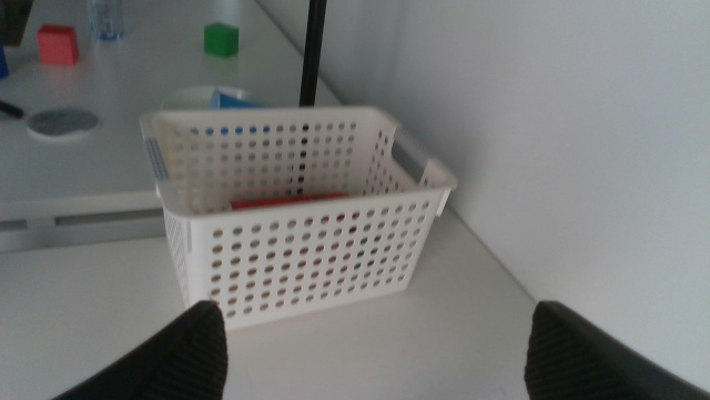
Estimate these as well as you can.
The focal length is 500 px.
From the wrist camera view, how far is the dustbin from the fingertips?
Roughly 32.6 cm.
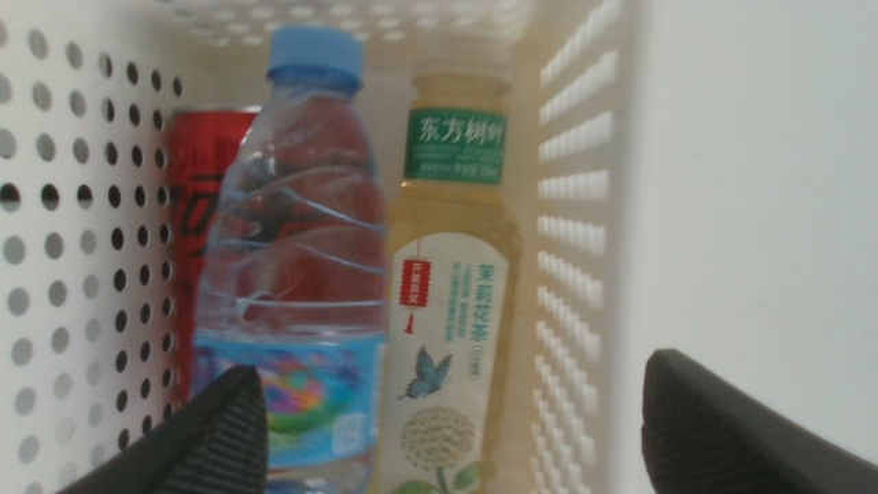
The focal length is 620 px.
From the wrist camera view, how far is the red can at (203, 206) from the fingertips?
Roughly 16.2 cm.
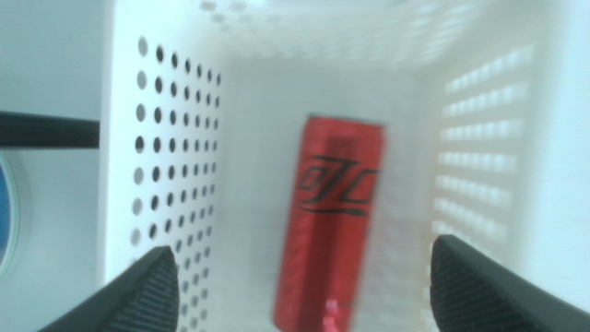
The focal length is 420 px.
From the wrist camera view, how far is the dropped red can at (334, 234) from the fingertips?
Roughly 10.4 cm.
